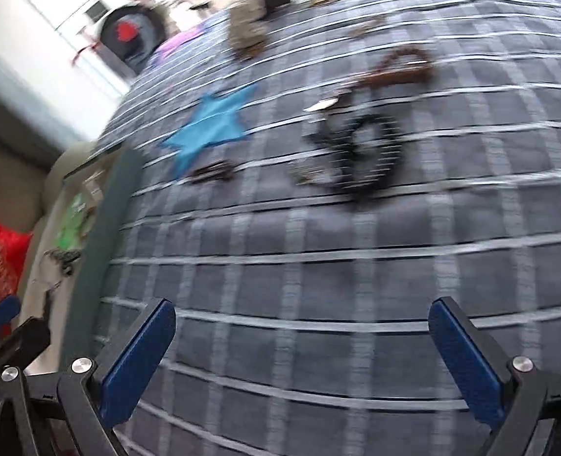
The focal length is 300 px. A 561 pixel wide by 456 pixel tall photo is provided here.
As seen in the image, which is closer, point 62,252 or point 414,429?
point 414,429

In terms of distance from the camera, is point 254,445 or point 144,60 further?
point 144,60

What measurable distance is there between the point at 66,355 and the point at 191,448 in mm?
147

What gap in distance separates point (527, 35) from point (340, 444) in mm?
343

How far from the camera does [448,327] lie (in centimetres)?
8.8

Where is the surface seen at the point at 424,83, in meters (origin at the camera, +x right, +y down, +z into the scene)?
(0.107, -0.108, 0.189)

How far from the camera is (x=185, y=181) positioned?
26.4cm

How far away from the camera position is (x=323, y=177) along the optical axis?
193 mm

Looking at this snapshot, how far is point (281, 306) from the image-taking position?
16.8 cm

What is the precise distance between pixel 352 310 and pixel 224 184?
0.468 feet

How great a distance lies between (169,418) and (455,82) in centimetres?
31.6

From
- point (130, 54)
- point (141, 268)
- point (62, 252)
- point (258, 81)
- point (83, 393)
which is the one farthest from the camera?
point (130, 54)

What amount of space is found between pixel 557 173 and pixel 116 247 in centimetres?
36.8

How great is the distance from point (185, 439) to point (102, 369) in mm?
133

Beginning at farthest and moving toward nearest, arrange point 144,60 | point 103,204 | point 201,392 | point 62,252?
point 144,60, point 62,252, point 103,204, point 201,392

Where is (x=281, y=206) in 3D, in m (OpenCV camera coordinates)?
(0.001, -0.014, 0.200)

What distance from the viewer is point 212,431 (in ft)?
0.495

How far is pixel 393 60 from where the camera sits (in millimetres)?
199

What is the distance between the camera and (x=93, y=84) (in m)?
1.049

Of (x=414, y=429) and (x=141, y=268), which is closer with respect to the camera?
(x=414, y=429)

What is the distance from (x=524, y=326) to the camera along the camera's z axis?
0.102 metres

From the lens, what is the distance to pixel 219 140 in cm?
26.8

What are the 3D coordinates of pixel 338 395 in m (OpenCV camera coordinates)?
(0.028, 0.084, 0.132)
